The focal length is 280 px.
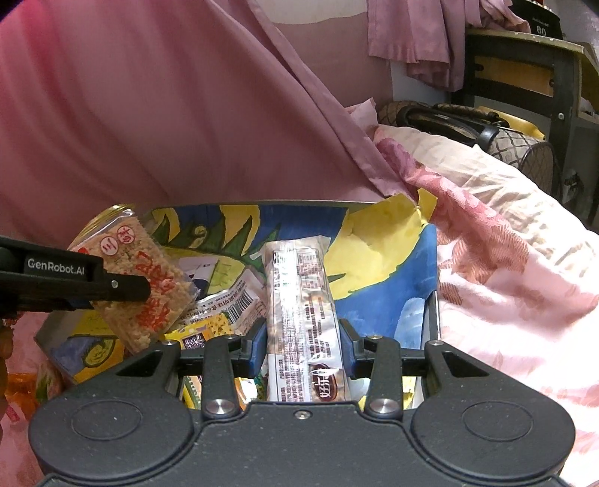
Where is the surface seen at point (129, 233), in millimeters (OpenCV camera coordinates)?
(-126, -19, 176)

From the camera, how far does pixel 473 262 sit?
21.3 cm

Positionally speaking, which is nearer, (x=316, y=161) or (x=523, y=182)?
(x=523, y=182)

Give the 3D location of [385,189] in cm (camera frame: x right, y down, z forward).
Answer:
(10.3, -8.6, 32.7)

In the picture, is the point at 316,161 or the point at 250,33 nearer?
the point at 250,33

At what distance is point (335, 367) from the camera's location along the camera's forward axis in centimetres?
10.8

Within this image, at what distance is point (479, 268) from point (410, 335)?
10.4cm

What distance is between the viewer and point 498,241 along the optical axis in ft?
0.619

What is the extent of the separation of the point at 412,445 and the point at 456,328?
0.545 feet

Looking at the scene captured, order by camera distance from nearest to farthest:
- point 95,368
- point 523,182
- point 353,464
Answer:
point 353,464
point 95,368
point 523,182

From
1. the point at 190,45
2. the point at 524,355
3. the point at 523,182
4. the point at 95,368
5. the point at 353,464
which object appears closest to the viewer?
the point at 353,464

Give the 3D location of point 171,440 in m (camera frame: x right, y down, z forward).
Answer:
(-0.026, 0.035, 0.042)

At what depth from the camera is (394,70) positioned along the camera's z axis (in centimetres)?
50.4

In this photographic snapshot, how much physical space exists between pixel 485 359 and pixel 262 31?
41.0 cm

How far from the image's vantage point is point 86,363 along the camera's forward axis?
19.3 centimetres

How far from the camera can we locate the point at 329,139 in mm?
333

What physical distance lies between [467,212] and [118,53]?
1.494 ft

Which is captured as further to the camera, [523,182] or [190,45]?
[190,45]

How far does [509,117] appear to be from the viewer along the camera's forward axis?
1.134 feet

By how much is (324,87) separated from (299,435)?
14.35 inches

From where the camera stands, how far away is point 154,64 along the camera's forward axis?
275mm

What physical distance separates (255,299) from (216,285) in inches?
2.28

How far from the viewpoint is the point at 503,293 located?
0.615ft
